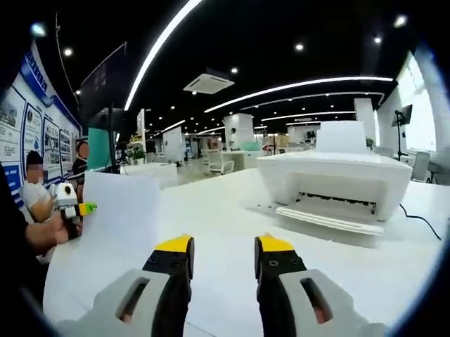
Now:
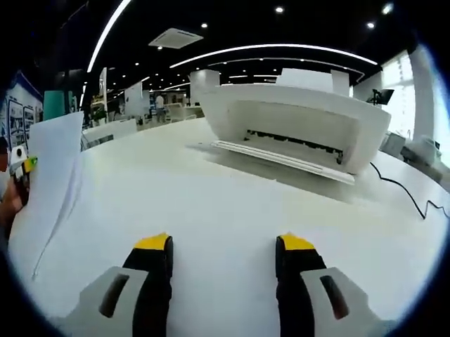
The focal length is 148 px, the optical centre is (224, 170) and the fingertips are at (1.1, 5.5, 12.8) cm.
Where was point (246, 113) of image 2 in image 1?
[298, 180]
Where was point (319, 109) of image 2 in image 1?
[355, 176]
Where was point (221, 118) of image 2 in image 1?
[278, 186]
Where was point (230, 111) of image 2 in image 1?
[286, 181]
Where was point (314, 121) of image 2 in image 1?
[353, 184]
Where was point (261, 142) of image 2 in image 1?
[311, 203]
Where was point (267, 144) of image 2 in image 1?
[315, 205]
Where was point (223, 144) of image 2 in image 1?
[284, 211]
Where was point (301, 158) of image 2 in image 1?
[343, 216]
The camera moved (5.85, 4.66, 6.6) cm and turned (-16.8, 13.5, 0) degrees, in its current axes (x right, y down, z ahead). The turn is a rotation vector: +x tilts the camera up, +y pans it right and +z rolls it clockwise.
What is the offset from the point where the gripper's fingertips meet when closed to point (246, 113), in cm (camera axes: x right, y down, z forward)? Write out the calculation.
In image 1: (298, 180)
Lens distortion: too large to triangulate
Estimated depth ≈ 31.8 cm
Right of the camera ≈ 5.0 cm
Down from the camera ≈ -13.1 cm
Offset = (right, down, depth) - fingertips = (5.0, -13.1, 31.8) - (1.1, 5.5, 12.8) = (3.9, -18.6, 19.0) cm
If I closed now, would that point be between the fingertips? no
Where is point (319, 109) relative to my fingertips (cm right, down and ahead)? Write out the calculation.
In image 1: (355, 176)
Lens distortion: too large to triangulate
Estimated depth ≈ 18.9 cm
Right of the camera ≈ 15.4 cm
Down from the camera ≈ -9.9 cm
Offset = (right, down, depth) - fingertips = (15.4, -9.9, 18.9) - (1.1, 5.5, 12.8) = (14.3, -15.4, 6.1) cm
If I closed now, would that point be between the fingertips? no
